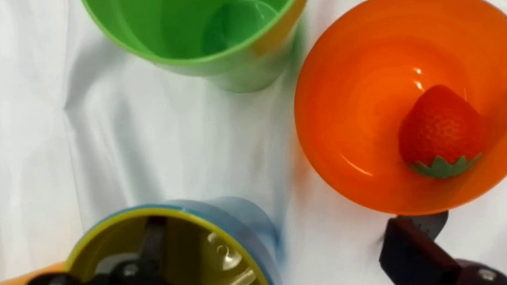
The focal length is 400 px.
how wide would u say the strawberry near (441, 129) is
[cm] Answer in JSON.
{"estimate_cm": 4.3}
how far between the white cloth near (92, 135) and the strawberry near (441, 129)
[cm] Answer in JSON.
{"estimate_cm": 23.0}
